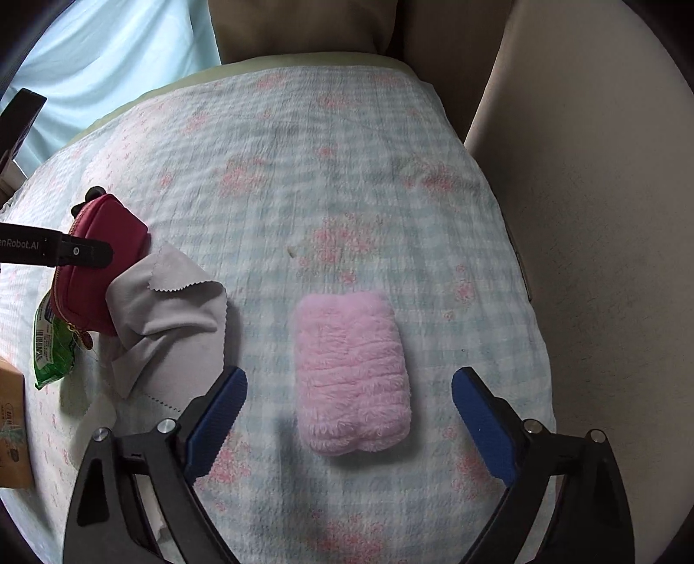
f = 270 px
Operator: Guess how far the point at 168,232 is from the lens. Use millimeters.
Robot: 180mm
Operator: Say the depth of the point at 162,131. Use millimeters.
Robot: 239mm
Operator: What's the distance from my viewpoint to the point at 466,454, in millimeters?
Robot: 124mm
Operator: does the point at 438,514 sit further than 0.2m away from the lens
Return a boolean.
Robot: false
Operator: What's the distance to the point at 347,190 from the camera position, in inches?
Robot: 7.5in
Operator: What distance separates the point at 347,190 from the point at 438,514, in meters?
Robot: 0.230m
